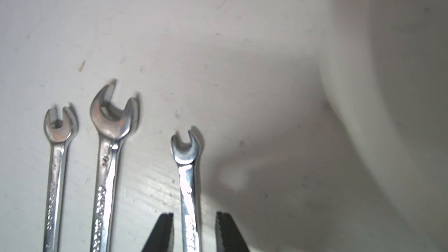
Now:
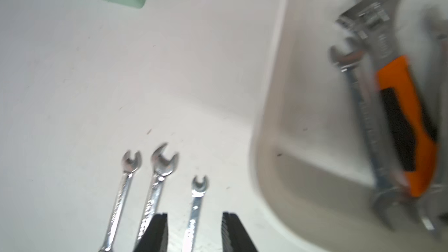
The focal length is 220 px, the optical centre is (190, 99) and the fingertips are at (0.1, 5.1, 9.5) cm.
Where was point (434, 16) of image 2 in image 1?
out of view
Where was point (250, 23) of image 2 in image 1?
out of view
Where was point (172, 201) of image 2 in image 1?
[142, 180]
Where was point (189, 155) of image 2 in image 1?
[159, 95]
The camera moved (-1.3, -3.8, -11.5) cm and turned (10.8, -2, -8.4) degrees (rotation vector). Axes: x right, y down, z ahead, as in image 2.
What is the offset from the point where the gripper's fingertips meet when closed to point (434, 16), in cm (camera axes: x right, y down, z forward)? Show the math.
Same point in image 1: out of view, so can't triangulate
Estimated depth ≈ 18.4 cm
Right of the camera ≈ 20.5 cm
Down from the camera ≈ -6.5 cm
From the fingertips = (right, down, depth) − fingertips = (20.5, -6.5, 18.4) − (0.1, 5.1, 9.5) = (20.4, -11.6, 8.9) cm
Between the fingers? no
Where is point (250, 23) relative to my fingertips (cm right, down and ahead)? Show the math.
Same point in image 1: out of view, so can't triangulate
Estimated depth ≈ 24.2 cm
Right of the camera ≈ 6.6 cm
Down from the camera ≈ -7.7 cm
From the fingertips = (right, down, depth) − fingertips = (6.6, -7.7, 24.2) − (0.1, 5.1, 9.5) = (6.5, -12.8, 14.7) cm
Between the fingers? no
